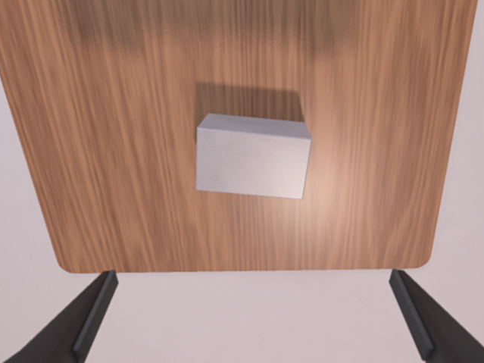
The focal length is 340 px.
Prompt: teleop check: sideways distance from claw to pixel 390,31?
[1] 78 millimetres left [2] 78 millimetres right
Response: 2

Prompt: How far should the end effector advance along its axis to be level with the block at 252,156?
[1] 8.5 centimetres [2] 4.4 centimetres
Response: 1

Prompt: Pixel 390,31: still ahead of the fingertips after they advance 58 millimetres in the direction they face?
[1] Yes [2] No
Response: 1

